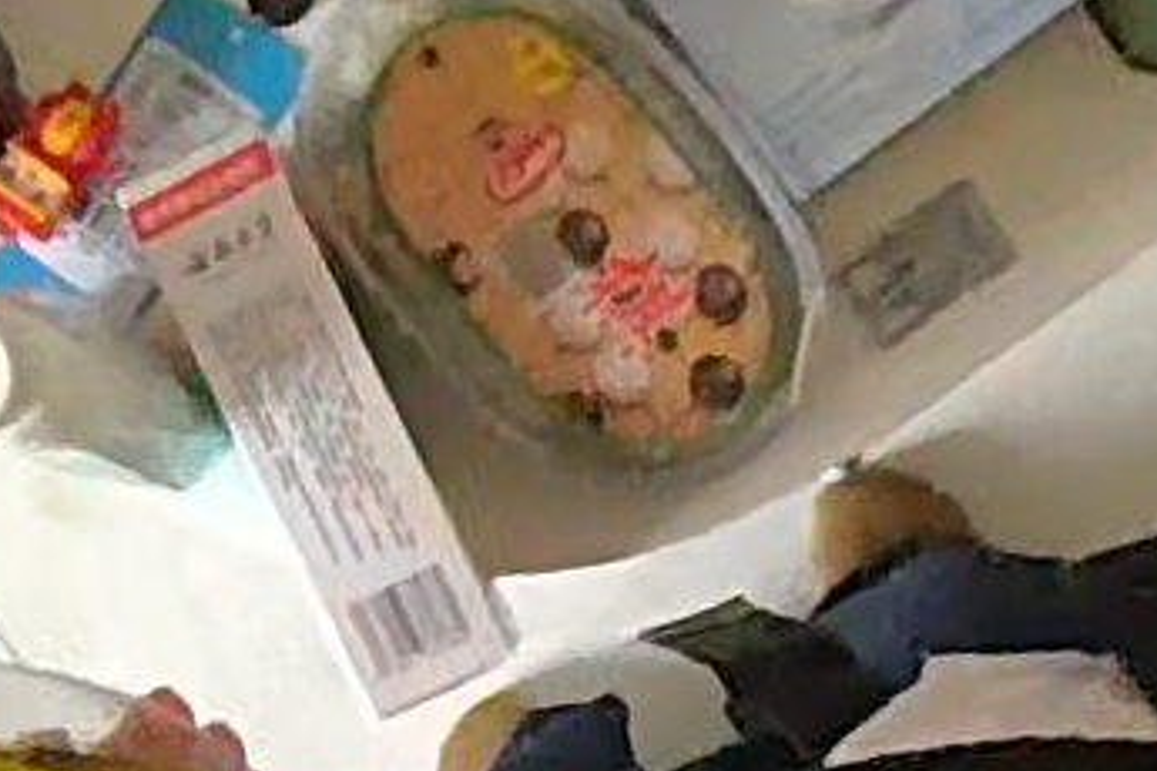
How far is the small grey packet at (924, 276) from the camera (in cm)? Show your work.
Opposite edges: (847, 318), (997, 215)
Actual span ≈ 4.8 cm
Span in pixels = √((997 − 847)² + (318 − 215)²) = 182 px
Focal length ≈ 2010 px
Distance = focal length × actual span ÷ span in pixels = 2010 × 4.8 ÷ 182 = 53.0 cm
